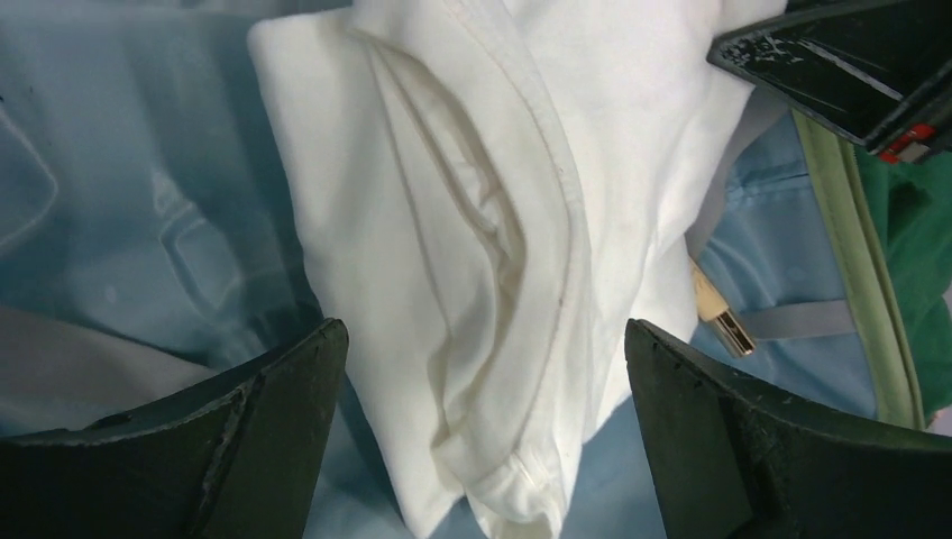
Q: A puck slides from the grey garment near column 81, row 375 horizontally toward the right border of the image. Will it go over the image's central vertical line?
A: yes
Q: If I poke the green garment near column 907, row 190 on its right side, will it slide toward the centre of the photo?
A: yes
